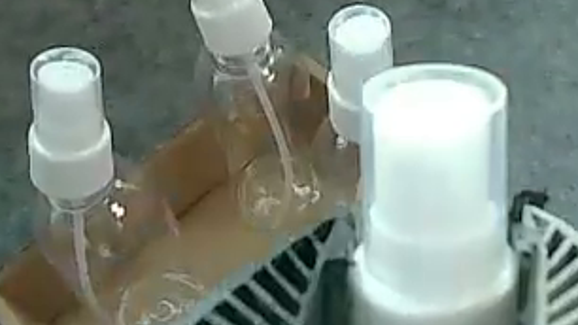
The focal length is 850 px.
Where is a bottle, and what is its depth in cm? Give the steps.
Position in the image: (101, 214)
Edge pixels: (36, 226), (139, 176)
Span in the image = √((139 - 36)² + (226 - 176)²) = 114 px
Actual span ≈ 3.4 cm
Depth = focal length · actual span / span in the image = 850 · 3.4 / 114 = 25.4 cm
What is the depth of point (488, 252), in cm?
11.8
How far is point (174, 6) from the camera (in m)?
0.444
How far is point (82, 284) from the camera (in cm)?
28.5
